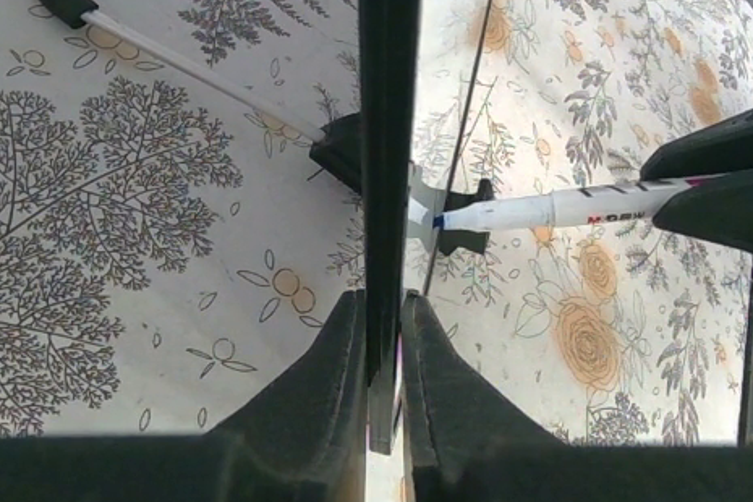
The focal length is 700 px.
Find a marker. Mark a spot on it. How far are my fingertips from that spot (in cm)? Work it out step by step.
Where the fingertips would meet: at (387, 307), depth ≈ 14.9 cm
Marker: at (621, 203), depth ≈ 18.1 cm
Forward = object depth − fingertip depth = 18.1 − 14.9 = 3.2 cm
Right of the fingertips ≈ 6.0 cm
Down from the fingertips ≈ -2.3 cm
Total distance = √(forward² + right² + down²) = √(3.2² + 6.0² + (-2.3)²) = 7.2 cm
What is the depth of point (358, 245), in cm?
24.5
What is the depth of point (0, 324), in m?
0.17
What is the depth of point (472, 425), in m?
0.08
